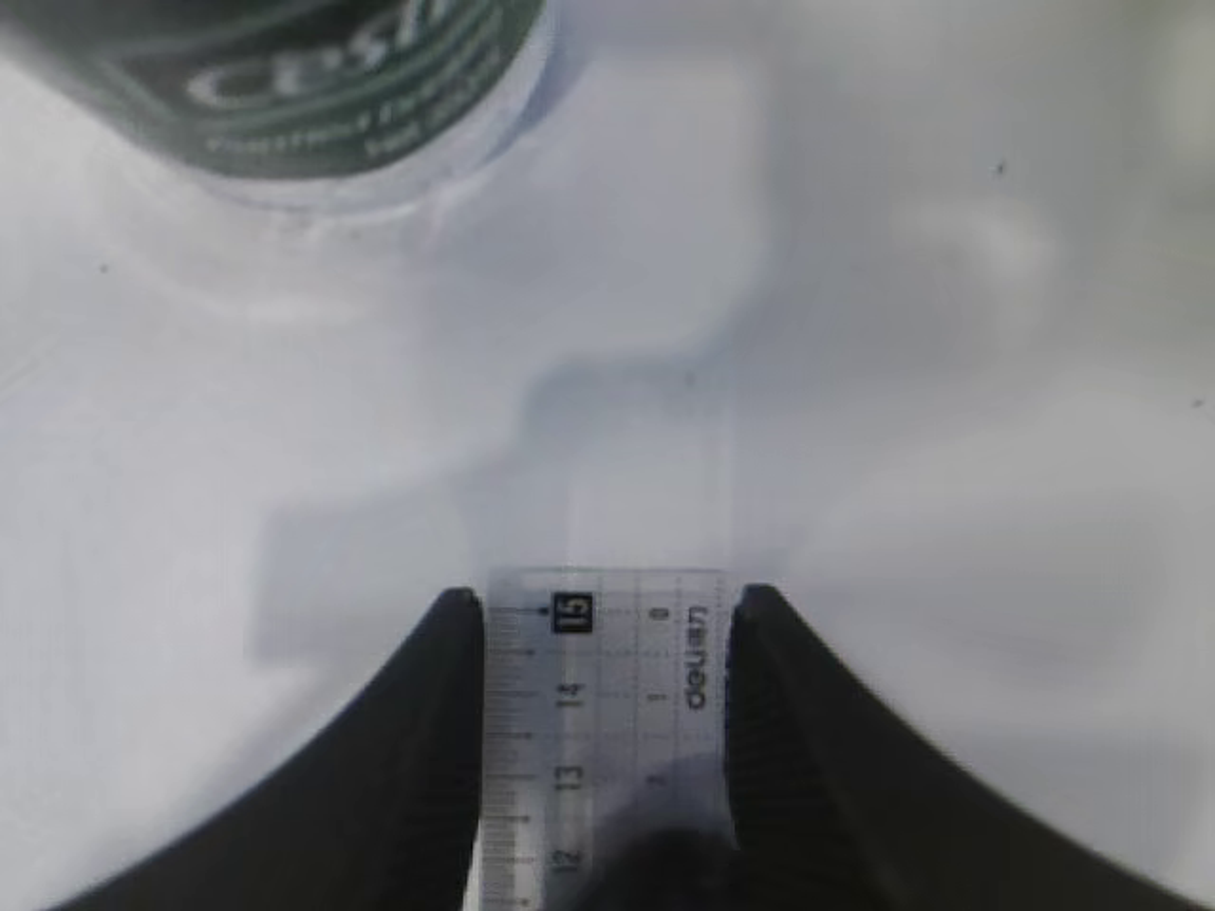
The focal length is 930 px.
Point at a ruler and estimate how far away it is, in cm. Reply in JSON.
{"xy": [604, 665], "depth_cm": 13.3}
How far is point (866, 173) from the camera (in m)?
0.135
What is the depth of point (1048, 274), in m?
0.137
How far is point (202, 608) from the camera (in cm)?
13.2
